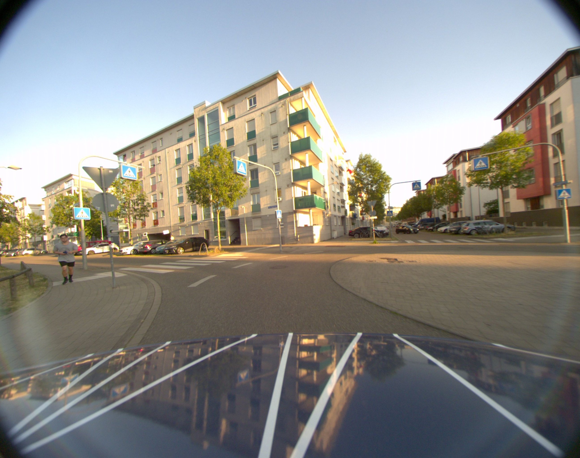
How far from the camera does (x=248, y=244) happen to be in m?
24.1

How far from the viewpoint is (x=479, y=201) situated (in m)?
38.5

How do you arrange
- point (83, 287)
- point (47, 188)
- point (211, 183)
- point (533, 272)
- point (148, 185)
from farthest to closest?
point (47, 188) > point (148, 185) > point (211, 183) > point (83, 287) > point (533, 272)

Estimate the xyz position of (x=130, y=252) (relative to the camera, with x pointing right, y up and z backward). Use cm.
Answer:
(-1743, -230, -2208)

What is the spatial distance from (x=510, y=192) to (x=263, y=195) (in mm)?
30566

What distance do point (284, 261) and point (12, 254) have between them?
226 ft

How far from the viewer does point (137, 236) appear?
3553 centimetres

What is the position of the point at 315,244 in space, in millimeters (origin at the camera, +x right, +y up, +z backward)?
(2268, -1282, -19152)

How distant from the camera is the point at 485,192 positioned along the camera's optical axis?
1497 inches

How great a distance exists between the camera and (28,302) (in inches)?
223

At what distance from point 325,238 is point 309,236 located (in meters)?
4.31

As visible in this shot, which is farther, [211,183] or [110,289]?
[211,183]

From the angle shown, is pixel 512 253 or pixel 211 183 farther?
pixel 211 183

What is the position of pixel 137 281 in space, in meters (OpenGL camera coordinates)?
(-5.89, -1.93, -7.82)

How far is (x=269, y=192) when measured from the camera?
22431 millimetres

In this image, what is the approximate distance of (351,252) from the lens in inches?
527

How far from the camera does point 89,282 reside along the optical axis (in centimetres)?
807

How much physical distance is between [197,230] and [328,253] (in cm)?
2166

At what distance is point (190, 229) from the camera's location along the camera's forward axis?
2890cm

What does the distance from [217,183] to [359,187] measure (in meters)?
13.9

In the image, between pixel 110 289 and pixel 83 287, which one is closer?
pixel 110 289

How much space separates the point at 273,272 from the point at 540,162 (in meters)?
28.5

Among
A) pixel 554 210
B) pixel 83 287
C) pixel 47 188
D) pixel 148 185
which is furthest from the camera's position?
pixel 47 188
